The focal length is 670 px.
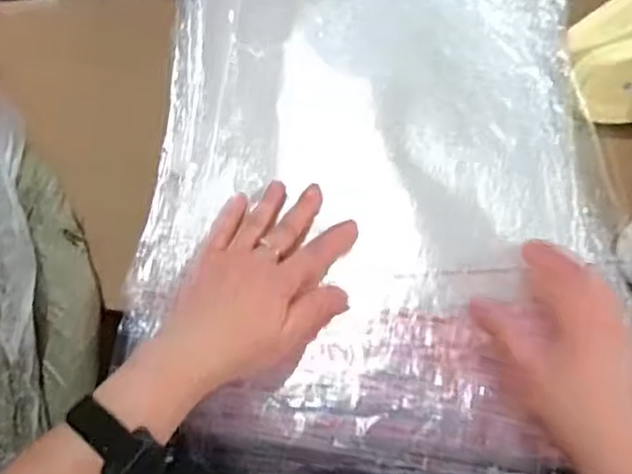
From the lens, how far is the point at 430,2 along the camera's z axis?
0.627 metres

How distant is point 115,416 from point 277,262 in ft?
0.511

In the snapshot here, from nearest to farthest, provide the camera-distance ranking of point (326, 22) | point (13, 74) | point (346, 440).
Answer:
point (346, 440) → point (326, 22) → point (13, 74)

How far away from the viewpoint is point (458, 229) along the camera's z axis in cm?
53.0

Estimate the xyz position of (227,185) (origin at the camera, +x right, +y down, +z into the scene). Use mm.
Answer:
(-71, -41, 523)

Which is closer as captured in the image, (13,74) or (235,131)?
(235,131)

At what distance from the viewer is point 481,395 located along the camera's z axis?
482mm

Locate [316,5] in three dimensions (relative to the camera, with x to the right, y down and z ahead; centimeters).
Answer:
(-0.1, -21.3, 60.5)

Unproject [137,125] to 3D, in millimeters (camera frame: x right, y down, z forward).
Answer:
(-208, -129, 750)

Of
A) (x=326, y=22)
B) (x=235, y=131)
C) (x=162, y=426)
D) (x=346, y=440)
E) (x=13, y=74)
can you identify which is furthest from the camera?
(x=13, y=74)

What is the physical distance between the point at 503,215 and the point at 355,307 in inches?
5.51

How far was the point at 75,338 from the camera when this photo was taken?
1.551ft

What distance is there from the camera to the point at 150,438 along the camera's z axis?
1.352 ft

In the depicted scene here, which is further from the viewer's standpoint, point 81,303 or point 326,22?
point 326,22

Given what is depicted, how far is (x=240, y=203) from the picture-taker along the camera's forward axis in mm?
521

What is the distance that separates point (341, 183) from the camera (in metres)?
0.545

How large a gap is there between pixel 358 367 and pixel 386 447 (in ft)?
0.179

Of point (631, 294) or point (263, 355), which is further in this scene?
point (631, 294)

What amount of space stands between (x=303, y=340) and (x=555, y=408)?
0.531 ft

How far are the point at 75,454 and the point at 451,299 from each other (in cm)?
27.5

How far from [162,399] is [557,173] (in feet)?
1.159

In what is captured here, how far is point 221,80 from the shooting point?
0.548 metres

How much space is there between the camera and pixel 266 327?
0.463 metres
